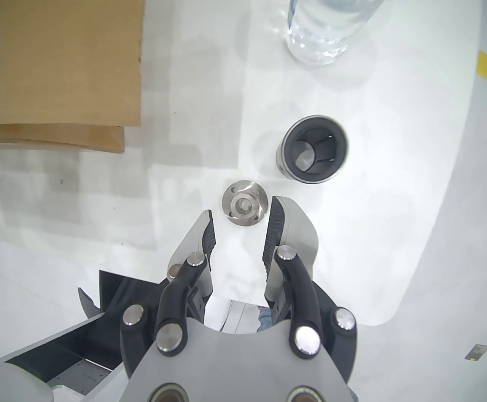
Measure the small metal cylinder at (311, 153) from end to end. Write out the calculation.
Physical size ≈ 5.2 cm
Endpoints: (296, 180), (331, 119)
Apparent size = √((331 - 296)² + (180 - 119)²) = 70 px
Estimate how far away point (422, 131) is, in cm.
19.2
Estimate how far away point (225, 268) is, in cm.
25.2
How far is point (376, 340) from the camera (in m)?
0.87
